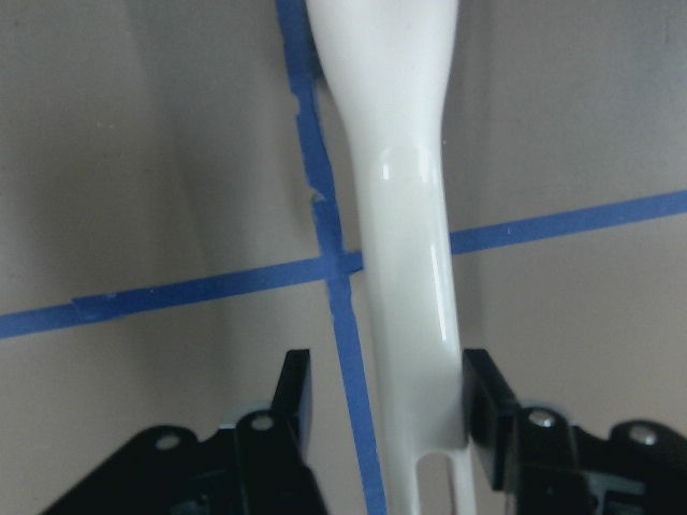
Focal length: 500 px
**Question:** Does the spot at <150, 155> sit beyond the 0.14 meters mark from the camera?
**Answer:** yes

**Question:** please estimate depth for the spot at <658, 142>
In meters, please. Answer in a sentence.
**Answer:** In camera coordinates, the spot at <658, 142> has a depth of 0.197 meters.

**Question:** the depth at the spot at <236, 398>? In meters, please. Answer in a sentence.
**Answer:** The distance from the camera to the spot at <236, 398> is 0.219 meters.

